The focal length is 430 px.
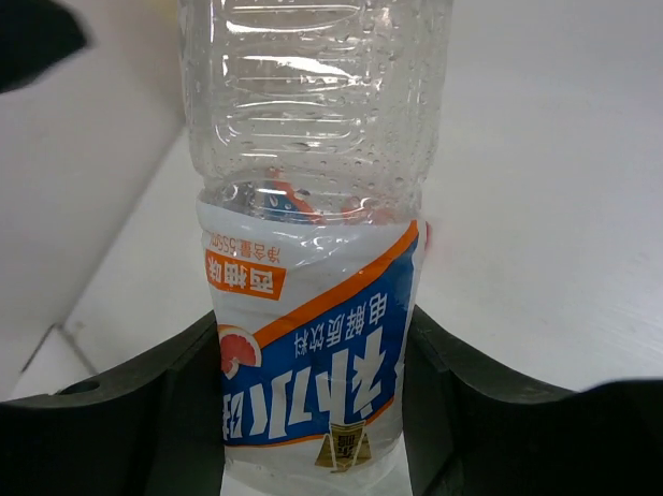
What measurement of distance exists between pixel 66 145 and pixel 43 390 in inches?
15.39

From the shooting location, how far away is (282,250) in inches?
3.83

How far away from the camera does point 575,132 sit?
387 millimetres

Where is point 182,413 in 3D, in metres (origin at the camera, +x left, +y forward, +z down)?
(0.031, 0.087, 0.034)

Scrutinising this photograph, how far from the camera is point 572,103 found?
0.400 metres

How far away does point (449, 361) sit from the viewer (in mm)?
86

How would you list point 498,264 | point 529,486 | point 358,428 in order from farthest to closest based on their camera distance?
1. point 498,264
2. point 358,428
3. point 529,486

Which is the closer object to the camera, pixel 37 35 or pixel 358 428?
pixel 358 428

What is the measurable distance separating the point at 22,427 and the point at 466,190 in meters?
0.420

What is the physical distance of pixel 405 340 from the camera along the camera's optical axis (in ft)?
0.372

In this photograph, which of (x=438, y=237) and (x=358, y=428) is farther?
(x=438, y=237)

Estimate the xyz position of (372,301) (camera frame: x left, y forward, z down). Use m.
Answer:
(-0.010, 0.101, 0.013)

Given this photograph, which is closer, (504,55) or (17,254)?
(504,55)

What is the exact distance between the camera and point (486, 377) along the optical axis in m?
0.076

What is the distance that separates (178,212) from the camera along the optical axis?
66.9 cm

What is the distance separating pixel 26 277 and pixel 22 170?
0.173 metres

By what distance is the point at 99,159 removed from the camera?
70.3 cm

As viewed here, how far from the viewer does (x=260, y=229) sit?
98 millimetres

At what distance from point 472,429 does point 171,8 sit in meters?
0.832

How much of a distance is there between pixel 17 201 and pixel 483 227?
0.665 meters

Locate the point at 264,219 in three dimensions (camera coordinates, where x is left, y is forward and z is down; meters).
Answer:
(0.016, 0.102, -0.007)

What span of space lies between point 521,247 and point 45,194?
68.7 centimetres

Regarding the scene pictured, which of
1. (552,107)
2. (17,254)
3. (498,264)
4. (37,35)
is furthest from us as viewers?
(17,254)
